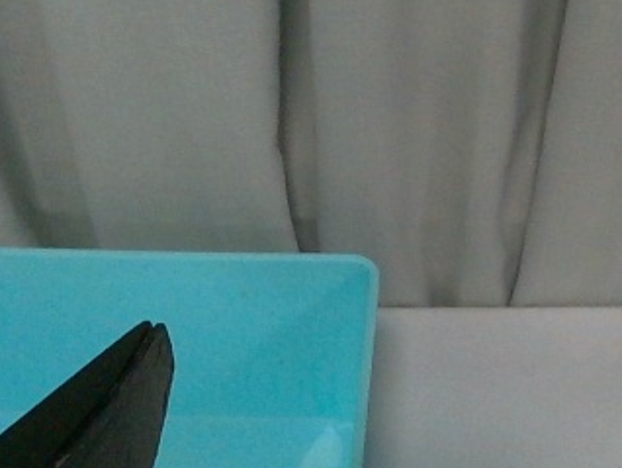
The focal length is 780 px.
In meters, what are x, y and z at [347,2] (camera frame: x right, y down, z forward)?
(0.016, -0.104, 0.344)

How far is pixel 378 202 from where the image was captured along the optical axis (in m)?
0.424

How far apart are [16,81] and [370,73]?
7.02 inches

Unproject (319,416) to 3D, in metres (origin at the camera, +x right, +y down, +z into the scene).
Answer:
(0.006, 0.093, 0.414)

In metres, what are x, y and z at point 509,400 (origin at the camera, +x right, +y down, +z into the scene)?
(0.108, 0.090, 0.423)

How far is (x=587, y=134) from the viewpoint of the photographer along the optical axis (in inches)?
15.03

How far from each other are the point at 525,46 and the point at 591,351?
7.37 inches

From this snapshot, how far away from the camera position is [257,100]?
383 millimetres

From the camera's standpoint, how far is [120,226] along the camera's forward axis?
1.475 feet

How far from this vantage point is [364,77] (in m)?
0.370

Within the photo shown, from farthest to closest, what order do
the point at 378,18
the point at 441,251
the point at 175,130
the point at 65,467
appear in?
the point at 441,251 > the point at 175,130 > the point at 378,18 > the point at 65,467

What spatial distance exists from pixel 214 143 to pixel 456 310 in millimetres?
183

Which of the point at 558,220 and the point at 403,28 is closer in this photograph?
the point at 403,28

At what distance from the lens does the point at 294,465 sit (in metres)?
0.398

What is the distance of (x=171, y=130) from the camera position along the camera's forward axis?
401 mm

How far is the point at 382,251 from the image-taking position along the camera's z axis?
0.450 m

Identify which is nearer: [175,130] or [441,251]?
[175,130]

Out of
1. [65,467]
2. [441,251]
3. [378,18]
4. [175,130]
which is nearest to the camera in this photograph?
[65,467]

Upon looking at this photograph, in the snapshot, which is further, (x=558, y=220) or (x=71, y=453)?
(x=558, y=220)

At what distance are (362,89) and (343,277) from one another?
9.1 centimetres

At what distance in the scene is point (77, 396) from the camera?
0.286 feet

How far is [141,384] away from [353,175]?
32.2cm

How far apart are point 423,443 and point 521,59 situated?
0.200 metres
